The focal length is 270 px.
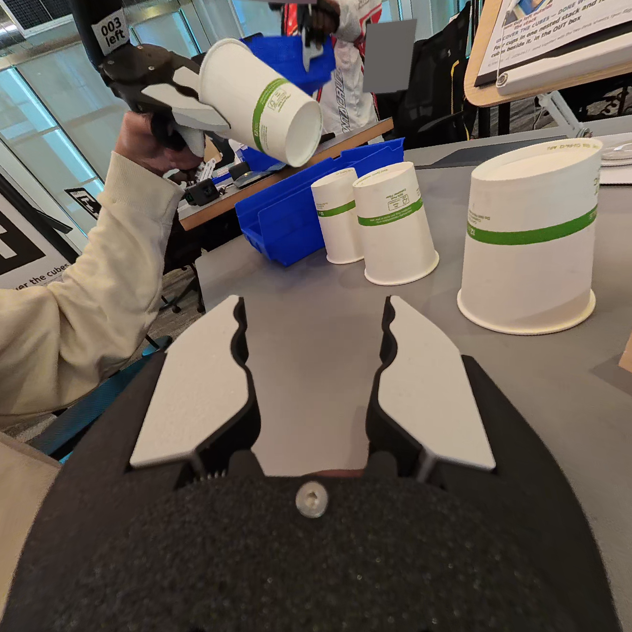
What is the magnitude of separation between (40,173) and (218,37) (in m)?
3.194

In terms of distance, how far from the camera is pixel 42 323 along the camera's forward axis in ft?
1.110

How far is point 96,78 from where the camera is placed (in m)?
3.658

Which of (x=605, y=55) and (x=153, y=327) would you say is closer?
(x=605, y=55)

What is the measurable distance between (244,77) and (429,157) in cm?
60.0

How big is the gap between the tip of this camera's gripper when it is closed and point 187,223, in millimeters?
739

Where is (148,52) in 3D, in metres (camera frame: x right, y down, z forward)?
(-0.184, -0.290, 0.291)

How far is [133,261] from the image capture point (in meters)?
0.403

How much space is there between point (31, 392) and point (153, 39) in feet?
18.229

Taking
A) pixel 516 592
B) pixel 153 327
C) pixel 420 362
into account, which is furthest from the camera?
pixel 153 327

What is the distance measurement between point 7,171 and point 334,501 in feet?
19.114

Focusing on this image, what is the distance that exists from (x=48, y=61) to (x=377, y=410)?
586.0cm

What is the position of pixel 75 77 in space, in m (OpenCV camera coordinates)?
(-3.248, -3.221, 3.581)

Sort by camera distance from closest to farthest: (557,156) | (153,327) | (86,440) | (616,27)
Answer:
(86,440) → (557,156) → (616,27) → (153,327)

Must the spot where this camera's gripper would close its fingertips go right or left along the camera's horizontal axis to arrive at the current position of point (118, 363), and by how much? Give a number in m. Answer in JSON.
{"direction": "left", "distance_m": 0.302}

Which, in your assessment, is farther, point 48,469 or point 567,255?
point 48,469

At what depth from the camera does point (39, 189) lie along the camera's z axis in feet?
12.504

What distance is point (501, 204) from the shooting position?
0.162 m

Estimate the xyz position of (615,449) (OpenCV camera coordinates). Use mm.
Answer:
(146, 65, 130)

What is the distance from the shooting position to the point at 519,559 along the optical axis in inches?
1.68

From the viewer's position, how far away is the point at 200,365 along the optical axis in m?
0.084

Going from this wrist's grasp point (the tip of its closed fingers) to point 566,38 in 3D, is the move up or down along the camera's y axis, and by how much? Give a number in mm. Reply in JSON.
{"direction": "up", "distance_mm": 273}

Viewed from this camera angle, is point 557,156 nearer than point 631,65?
Yes

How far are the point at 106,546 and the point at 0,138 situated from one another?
5.886m

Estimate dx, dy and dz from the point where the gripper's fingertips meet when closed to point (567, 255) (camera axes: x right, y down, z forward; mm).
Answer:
(156, -28, 20)

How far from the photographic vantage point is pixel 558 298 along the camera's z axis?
179 mm

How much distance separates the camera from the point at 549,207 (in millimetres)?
151
